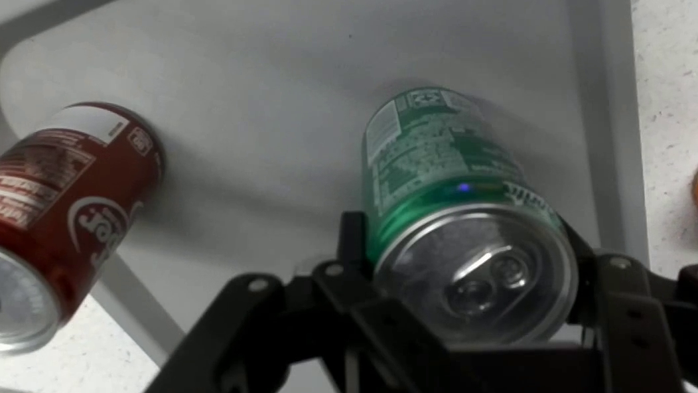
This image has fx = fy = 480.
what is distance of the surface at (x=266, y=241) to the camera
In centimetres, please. 28.0 cm
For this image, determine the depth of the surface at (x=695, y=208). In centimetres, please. 27.1 cm
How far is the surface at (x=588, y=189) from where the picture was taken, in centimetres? 26.1 cm
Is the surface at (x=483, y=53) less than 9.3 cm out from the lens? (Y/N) N
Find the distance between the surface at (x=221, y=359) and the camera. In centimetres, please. 9.3 cm
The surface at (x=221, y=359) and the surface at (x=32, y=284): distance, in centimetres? 10.2 cm
